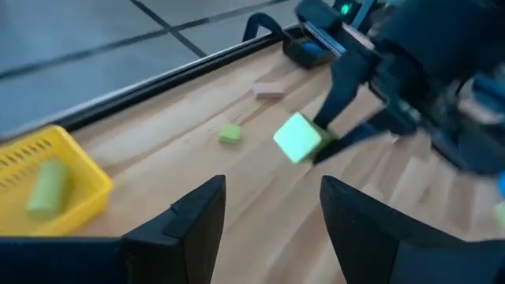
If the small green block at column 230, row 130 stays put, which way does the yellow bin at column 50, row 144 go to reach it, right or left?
right

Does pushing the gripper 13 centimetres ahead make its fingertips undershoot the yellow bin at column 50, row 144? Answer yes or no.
Yes

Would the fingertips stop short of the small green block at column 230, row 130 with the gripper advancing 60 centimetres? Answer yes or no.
No

